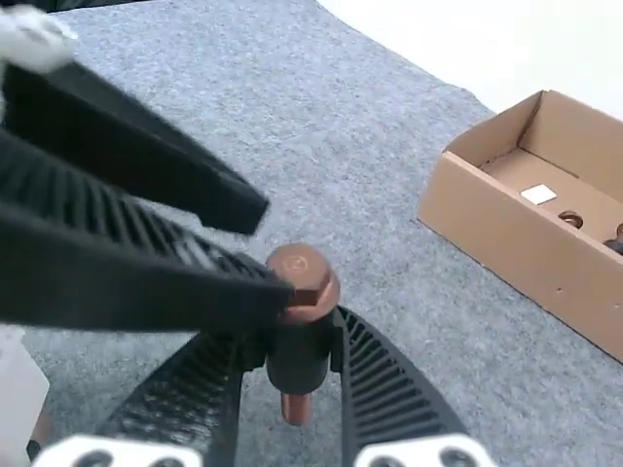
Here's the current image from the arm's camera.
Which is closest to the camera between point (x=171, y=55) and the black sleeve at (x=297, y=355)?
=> That would be the black sleeve at (x=297, y=355).
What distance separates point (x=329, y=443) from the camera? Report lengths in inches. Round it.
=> The depth is 9 inches.
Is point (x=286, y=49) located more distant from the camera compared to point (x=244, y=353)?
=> Yes
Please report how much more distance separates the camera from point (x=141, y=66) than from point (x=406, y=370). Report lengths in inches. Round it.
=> Roughly 15 inches.
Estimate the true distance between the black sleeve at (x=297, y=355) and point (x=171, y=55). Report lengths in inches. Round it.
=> Straight line: 19 inches.
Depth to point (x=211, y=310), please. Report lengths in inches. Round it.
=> About 3 inches.
